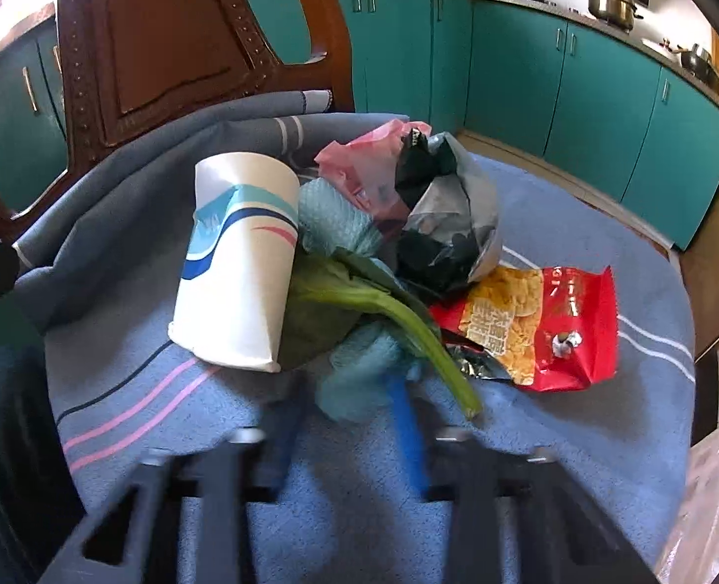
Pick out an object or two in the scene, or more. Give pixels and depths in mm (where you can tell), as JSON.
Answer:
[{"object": "green vegetable stalk", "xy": [404, 316], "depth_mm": 114}, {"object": "chair seat", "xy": [577, 425], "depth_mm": 99}, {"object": "black bag", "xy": [444, 227], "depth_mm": 120}, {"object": "pale mesh basket", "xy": [711, 499]}, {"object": "pink bag", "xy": [364, 162], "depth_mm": 152}, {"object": "flattened white paper cup", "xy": [238, 266], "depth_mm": 97}]

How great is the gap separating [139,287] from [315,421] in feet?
0.512

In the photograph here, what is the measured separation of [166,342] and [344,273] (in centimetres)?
10.7

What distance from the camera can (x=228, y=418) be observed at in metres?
0.115

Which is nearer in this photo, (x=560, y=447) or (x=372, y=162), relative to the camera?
(x=560, y=447)

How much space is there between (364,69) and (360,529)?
3.058 ft

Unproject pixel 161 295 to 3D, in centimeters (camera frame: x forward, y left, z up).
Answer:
(16.5, 12.6, -0.1)

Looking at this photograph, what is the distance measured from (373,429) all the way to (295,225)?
87mm

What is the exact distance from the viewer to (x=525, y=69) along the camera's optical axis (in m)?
0.885

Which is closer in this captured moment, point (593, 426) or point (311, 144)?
point (593, 426)

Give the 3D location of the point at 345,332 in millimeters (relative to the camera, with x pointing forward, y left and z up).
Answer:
(132, 6, -17)

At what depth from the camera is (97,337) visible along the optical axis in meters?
0.141

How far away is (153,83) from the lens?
149 millimetres

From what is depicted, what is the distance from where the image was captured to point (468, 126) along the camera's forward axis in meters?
1.278

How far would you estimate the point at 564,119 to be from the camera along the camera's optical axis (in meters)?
0.920

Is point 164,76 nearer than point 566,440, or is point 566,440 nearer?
point 566,440

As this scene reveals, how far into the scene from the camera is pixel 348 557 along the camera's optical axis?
0.077 m

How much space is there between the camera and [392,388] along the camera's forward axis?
0.113 m
